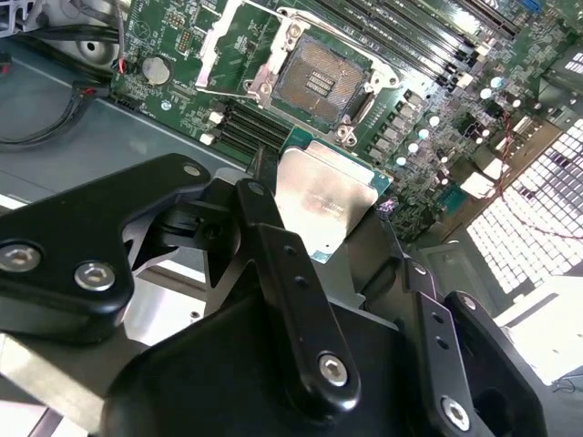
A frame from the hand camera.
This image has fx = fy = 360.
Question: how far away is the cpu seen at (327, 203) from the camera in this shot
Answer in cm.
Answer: ~15 centimeters

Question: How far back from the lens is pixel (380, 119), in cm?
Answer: ~29 centimeters

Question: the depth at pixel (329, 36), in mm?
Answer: ~255 millimeters

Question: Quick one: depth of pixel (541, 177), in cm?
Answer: ~26 centimeters

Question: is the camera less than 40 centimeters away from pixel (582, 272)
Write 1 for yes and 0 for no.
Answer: 1

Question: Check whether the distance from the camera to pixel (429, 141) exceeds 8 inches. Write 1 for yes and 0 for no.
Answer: 1

